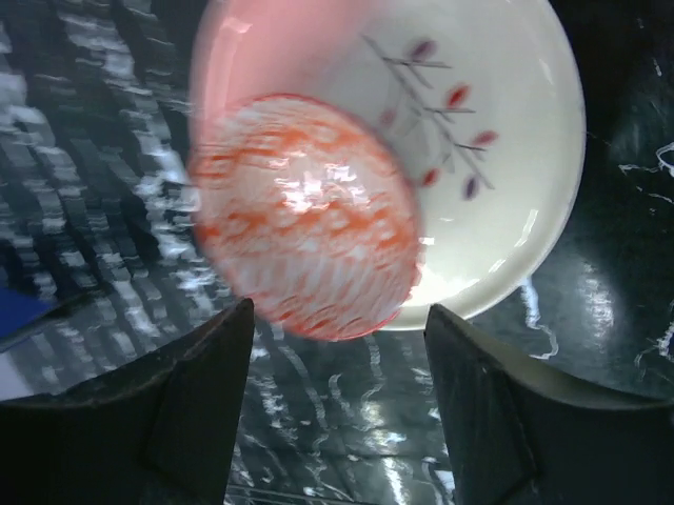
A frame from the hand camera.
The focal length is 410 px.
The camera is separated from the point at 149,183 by 0.318 meters.
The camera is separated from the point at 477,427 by 0.092 meters.
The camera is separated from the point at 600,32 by 0.161 meters.
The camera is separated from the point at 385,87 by 0.207 meters.
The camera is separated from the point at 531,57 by 0.172 meters.
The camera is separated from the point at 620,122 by 0.170 meters.
